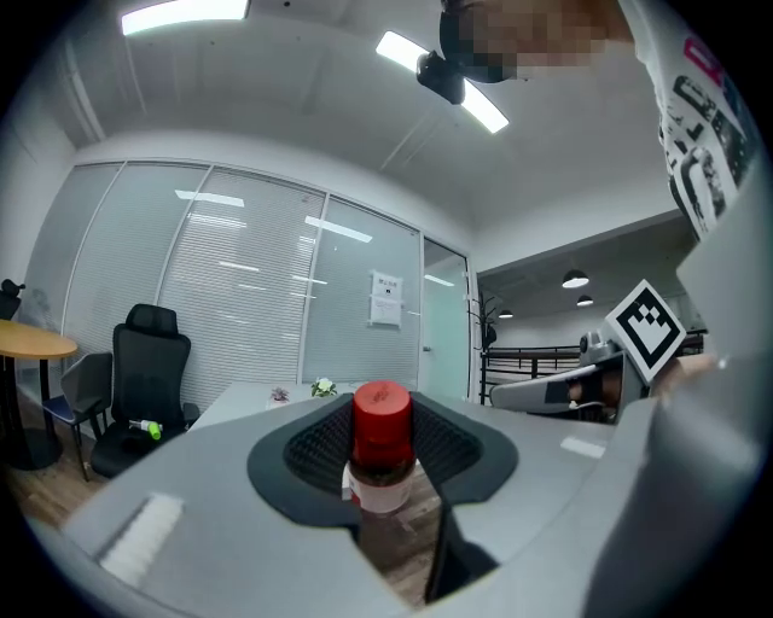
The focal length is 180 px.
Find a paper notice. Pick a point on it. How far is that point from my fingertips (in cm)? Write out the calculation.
Where the fingertips would meet: at (395, 390), depth: about 11.0 cm
Paper notice: at (385, 299), depth: about 163.3 cm
Ahead = object depth - fingertip depth = 163.3 - 11.0 = 152.3 cm
Right of the fingertips: about 1.5 cm
Down from the fingertips: about -11.5 cm
Distance = sqrt(ahead^2 + right^2 + down^2) = sqrt(152.3^2 + 1.5^2 + (-11.5)^2) = 152.7 cm
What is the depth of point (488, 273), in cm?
244.5
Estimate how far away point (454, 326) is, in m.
2.17
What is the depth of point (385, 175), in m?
1.91
